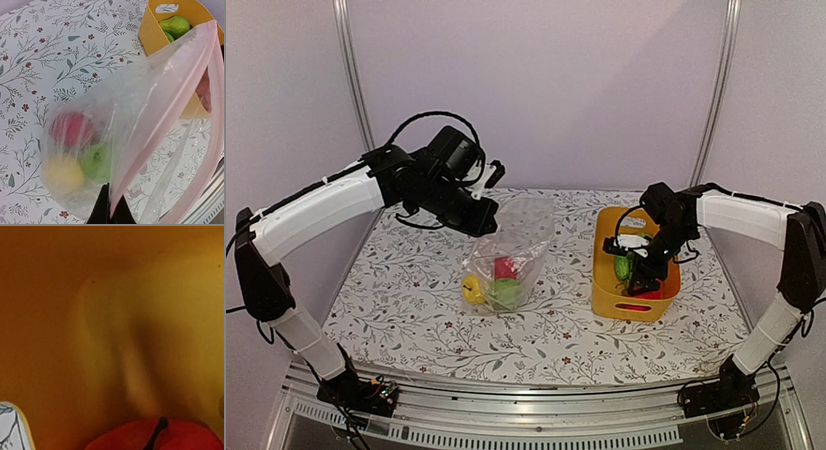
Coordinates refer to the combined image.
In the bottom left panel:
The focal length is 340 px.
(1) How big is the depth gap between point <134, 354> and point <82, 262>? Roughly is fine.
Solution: ~36mm
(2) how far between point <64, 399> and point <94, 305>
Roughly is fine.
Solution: ~50mm
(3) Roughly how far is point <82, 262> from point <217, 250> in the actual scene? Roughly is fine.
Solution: ~67mm
